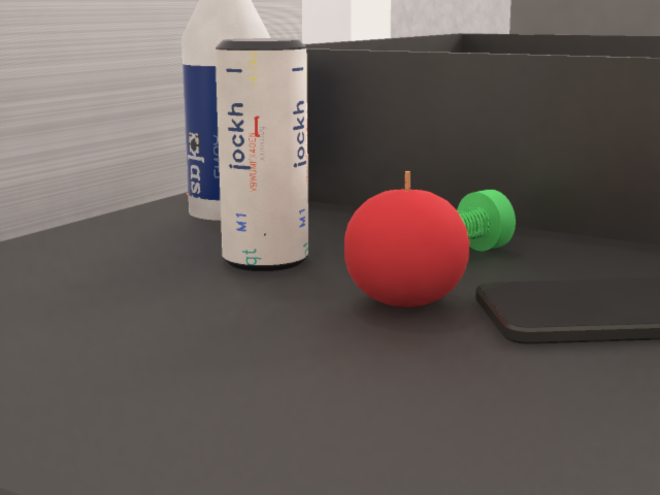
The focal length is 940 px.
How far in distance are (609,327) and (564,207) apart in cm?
21.8

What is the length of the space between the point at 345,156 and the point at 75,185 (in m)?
0.32

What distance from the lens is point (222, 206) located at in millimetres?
563

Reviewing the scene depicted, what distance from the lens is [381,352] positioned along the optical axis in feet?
1.41

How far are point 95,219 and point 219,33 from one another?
6.52 inches

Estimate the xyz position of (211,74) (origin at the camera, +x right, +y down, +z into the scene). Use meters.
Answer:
(-0.084, -0.122, 0.665)

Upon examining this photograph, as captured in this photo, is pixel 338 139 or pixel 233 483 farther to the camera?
pixel 338 139

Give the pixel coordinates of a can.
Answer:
[263,152]

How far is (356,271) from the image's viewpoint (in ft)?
1.57

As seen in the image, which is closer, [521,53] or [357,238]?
[357,238]

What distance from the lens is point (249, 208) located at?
1.795ft

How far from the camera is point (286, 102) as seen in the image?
53.5 centimetres

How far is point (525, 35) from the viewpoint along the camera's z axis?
1035 millimetres

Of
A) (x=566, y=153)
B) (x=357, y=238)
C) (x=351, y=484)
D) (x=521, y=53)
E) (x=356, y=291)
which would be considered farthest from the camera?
(x=521, y=53)

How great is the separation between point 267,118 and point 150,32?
49.9 cm

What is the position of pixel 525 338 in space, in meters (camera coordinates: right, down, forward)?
(0.091, 0.042, 0.437)

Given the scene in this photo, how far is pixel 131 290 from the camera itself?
1.720 ft

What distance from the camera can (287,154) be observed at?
1.781ft
